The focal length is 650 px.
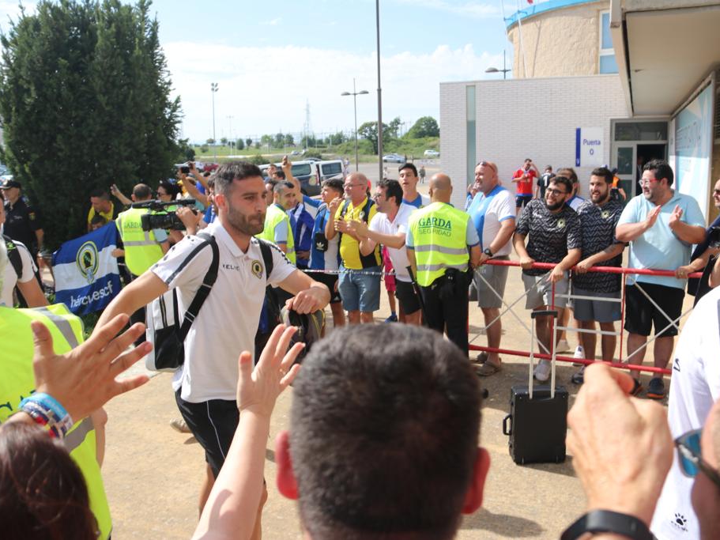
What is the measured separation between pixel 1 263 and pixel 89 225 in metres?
8.47

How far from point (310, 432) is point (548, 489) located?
389 cm

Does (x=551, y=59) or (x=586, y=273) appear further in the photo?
(x=551, y=59)

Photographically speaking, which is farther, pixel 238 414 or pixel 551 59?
pixel 551 59

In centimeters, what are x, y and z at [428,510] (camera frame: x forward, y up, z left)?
(107, -40, -11)

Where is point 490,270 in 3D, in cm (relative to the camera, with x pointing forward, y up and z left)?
(730, -1, -147)

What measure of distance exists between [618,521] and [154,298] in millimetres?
2744

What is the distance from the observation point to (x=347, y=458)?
41.6 inches

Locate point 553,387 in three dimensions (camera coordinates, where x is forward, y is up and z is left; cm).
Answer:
(484, -88, -145)

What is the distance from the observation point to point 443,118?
22877mm

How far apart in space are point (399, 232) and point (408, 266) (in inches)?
17.0

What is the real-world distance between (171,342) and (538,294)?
439 cm

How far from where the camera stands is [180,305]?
12.0 feet

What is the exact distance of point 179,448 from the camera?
5362mm

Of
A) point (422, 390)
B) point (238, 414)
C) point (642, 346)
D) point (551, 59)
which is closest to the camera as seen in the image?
point (422, 390)

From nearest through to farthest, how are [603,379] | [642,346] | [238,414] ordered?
[603,379], [238,414], [642,346]

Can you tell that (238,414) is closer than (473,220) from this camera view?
Yes

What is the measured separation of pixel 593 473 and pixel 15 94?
38.0 feet

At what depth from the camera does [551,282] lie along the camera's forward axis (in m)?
6.56

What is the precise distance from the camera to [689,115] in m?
15.4

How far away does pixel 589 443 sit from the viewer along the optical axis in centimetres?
126

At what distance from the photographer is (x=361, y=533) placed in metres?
1.06

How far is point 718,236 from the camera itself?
524 centimetres
